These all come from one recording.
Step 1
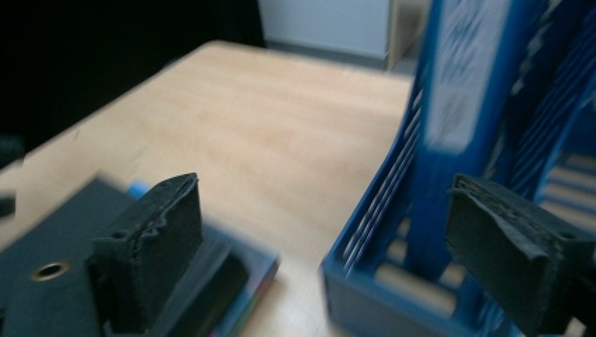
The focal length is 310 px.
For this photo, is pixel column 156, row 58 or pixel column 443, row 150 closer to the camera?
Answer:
Pixel column 443, row 150.
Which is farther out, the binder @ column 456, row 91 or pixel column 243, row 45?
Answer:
Pixel column 243, row 45.
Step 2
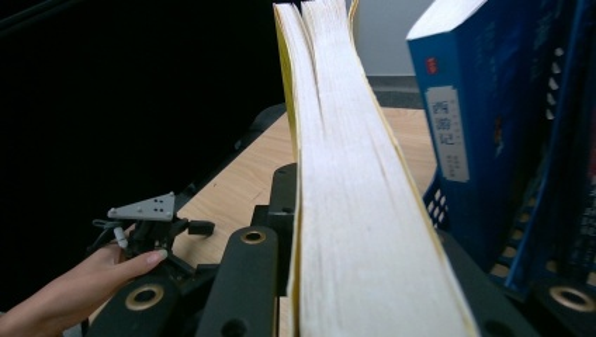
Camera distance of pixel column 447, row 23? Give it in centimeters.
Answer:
17.7 centimeters.
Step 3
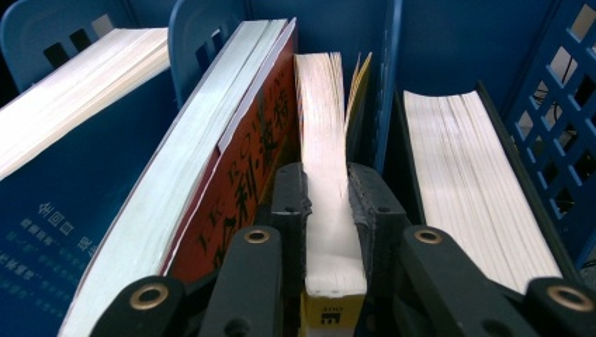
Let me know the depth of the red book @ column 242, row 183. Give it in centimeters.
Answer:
11.9 centimeters.
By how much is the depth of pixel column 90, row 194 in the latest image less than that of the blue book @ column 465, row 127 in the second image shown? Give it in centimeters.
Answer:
7.6 centimeters.
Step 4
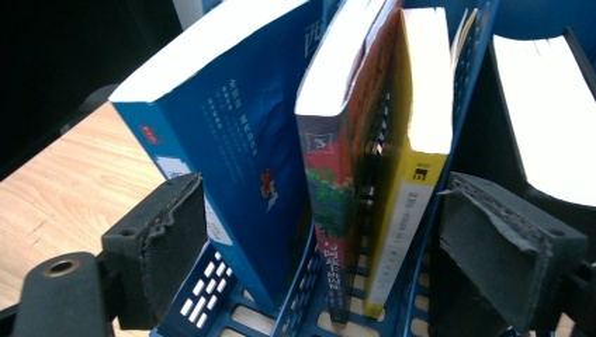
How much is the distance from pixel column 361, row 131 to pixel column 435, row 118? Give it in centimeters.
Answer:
4.7 centimeters.
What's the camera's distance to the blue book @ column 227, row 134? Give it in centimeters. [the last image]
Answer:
17.3 centimeters.
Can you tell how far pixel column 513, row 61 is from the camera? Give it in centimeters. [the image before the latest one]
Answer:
17.3 centimeters.
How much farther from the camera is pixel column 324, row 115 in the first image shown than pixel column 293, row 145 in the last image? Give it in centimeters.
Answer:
13.5 centimeters.
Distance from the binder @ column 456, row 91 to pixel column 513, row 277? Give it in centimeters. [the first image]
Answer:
8.5 centimeters.
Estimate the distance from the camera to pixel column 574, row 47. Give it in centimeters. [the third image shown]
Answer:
13.6 centimeters.
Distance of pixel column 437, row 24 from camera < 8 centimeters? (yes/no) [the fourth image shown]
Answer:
No.
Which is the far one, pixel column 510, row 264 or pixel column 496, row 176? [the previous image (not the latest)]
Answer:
Pixel column 496, row 176.
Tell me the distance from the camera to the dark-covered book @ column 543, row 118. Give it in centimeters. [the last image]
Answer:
14.4 centimeters.
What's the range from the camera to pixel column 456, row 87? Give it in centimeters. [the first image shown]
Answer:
12.5 centimeters.
